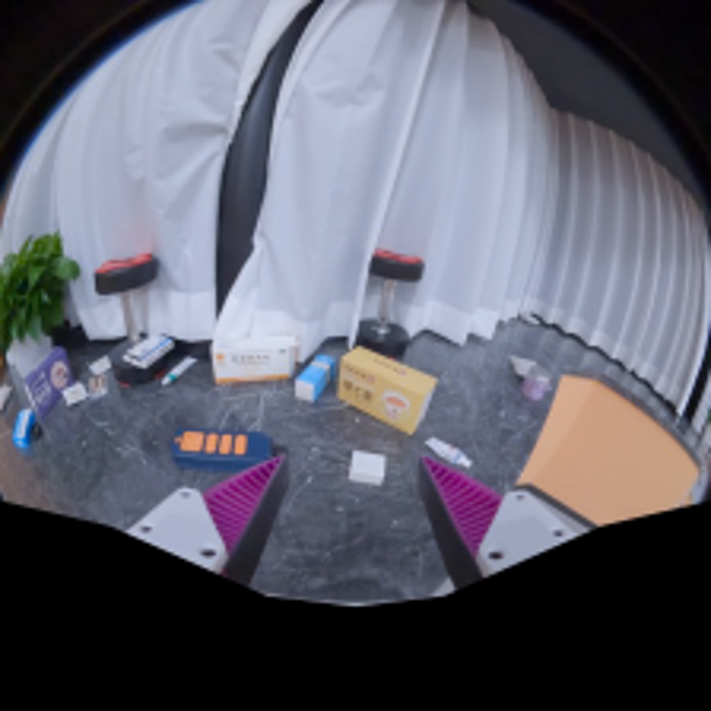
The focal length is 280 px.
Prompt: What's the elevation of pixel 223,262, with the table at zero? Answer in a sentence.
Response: It's 242 mm up.

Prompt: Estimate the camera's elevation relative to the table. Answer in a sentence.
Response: The camera is at 357 mm.

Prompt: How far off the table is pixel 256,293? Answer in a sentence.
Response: It's 176 mm up.

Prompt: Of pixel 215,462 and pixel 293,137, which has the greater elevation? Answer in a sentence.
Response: Pixel 293,137 is higher.

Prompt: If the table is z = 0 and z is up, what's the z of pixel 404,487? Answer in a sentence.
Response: It's 0 mm up.

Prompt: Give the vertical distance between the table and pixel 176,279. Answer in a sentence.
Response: It's 210 mm up.

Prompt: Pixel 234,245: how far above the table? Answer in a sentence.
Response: Its height is 279 mm.

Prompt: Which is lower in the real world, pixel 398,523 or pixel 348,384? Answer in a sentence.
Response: It's pixel 398,523.

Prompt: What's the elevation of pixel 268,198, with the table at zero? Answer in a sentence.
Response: It's 380 mm up.

